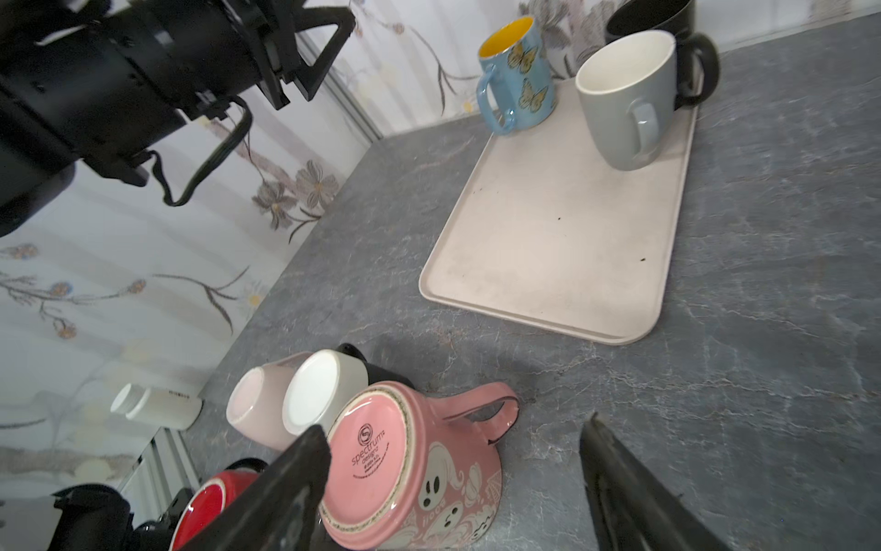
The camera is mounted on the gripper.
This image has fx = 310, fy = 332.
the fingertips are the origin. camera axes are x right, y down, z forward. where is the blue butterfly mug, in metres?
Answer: (0.079, -0.305, 0.312)
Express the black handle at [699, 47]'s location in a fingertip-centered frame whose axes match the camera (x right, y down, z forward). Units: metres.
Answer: (0.229, -0.239, 0.194)
